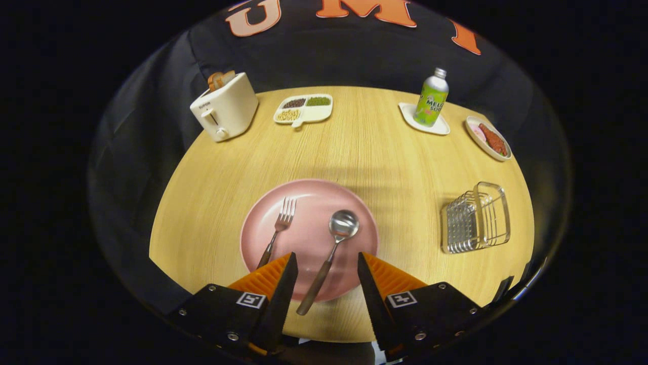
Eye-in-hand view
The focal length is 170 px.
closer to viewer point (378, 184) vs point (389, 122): point (378, 184)
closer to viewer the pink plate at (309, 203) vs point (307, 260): point (307, 260)
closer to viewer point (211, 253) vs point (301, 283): point (301, 283)
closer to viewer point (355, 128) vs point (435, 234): point (435, 234)
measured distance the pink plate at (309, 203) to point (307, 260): 11 centimetres
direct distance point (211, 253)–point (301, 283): 20 centimetres
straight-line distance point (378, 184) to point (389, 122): 23 centimetres
